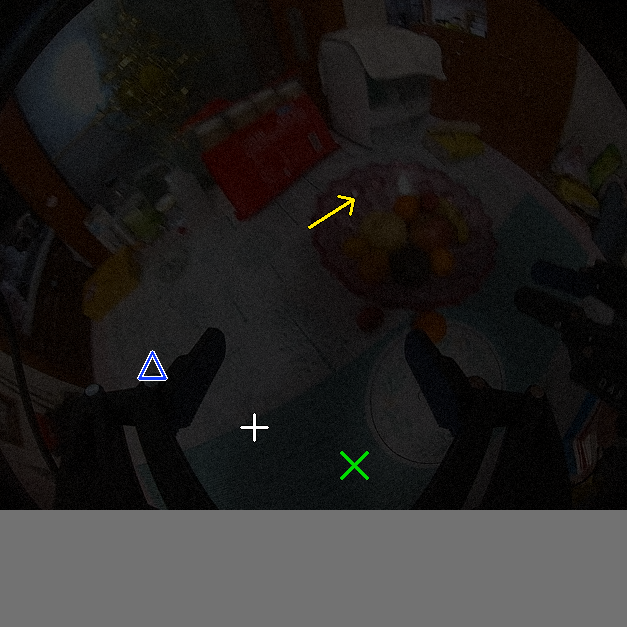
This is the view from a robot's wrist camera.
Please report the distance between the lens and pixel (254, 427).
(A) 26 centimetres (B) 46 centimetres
(A)
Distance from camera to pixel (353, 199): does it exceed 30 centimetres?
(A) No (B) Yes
(B)
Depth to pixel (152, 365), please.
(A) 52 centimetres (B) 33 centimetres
(B)
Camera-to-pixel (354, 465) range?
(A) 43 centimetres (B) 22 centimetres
(B)
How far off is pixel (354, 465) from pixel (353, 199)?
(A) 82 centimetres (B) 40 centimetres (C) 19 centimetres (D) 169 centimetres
(B)
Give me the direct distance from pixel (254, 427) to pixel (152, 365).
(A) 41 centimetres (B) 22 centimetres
(B)
